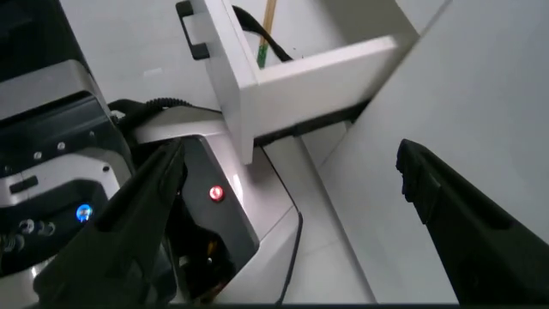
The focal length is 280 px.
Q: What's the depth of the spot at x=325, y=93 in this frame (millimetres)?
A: 385mm
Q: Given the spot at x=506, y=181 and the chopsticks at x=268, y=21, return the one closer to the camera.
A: The spot at x=506, y=181
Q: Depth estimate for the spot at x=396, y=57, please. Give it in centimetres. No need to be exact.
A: 35cm
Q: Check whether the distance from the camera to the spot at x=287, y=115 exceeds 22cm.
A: Yes
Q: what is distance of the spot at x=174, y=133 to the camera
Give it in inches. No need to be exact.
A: 22in
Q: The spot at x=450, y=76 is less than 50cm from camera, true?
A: Yes
